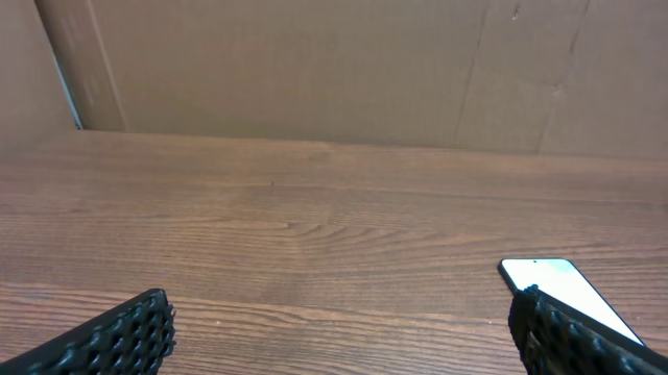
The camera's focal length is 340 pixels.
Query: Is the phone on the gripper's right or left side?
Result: right
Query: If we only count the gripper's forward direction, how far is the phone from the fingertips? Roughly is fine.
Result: 0.19 m
